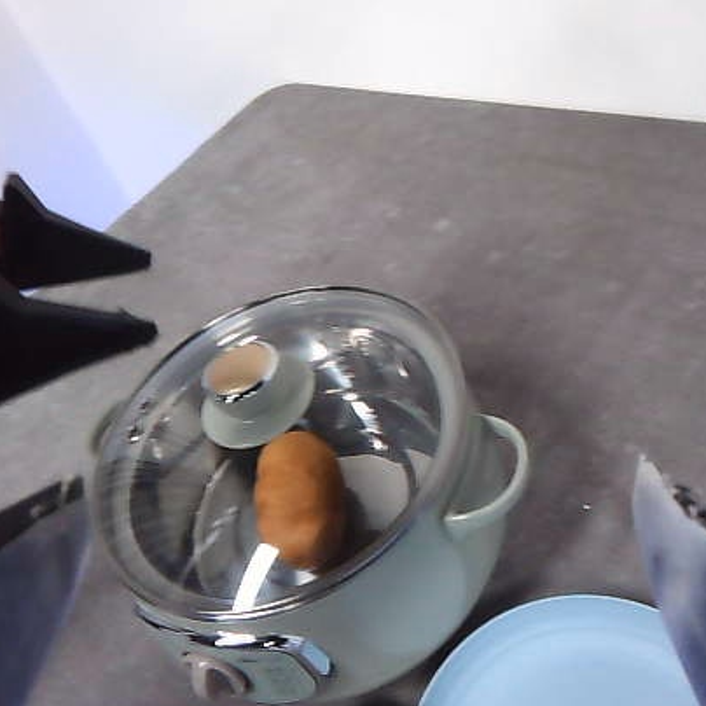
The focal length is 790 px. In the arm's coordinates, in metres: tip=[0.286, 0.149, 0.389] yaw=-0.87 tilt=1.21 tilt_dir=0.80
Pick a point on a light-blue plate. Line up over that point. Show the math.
Light-blue plate: at (565, 698)
Going straight down, the gripper lands: below the picture
Error right in the picture ~ 0.024 m
Error up in the picture ~ 0.117 m
Picture right, in the arm's axes = (cos(yaw), sin(yaw)) = (cos(-0.87), sin(-0.87)) = (0.645, -0.764)
Picture up, in the arm's axes = (-sin(yaw), cos(yaw)) = (0.764, 0.645)
Move = error right * picture right + error up * picture up = 0.024 * (0.645, -0.764) + 0.117 * (0.764, 0.645) = (0.105, 0.057) m
Target = tip + move = (0.286, 0.149) + (0.105, 0.057) = (0.391, 0.206) m
Distance to move = sqrt(0.105**2 + 0.057**2) = 0.119 m
Lined up before the move (within 0.02 m)? 0.119 >= 0.02, so no
